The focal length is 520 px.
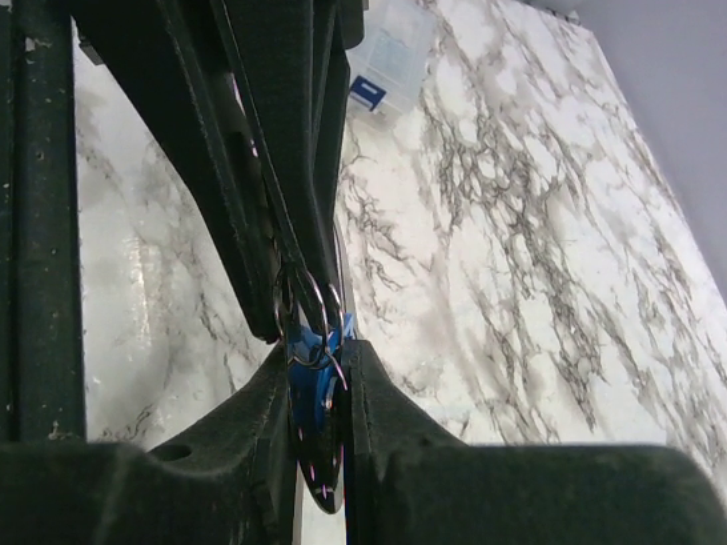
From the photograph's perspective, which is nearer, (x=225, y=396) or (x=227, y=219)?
(x=227, y=219)

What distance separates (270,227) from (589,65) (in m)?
0.765

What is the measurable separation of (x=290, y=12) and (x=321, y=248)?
0.155ft

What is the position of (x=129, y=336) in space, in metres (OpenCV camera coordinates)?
(-0.130, 0.035, 0.284)

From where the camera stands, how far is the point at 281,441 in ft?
0.287

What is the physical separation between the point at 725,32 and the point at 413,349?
621mm

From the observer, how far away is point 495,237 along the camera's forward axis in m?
0.478

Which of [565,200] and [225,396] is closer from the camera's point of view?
[225,396]

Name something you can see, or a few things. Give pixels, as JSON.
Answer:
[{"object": "keyring", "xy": [324, 311]}]

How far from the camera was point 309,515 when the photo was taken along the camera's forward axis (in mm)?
292

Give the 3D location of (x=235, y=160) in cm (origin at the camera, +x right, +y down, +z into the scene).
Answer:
(-2.6, -2.3, 10.7)

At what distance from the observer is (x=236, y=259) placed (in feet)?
0.375

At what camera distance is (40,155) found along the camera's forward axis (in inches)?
12.21

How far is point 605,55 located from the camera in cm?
79.8

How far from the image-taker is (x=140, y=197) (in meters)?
0.322

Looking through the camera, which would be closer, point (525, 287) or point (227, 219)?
point (227, 219)

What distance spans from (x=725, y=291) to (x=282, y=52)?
739 millimetres

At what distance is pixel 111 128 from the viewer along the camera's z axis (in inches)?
13.10
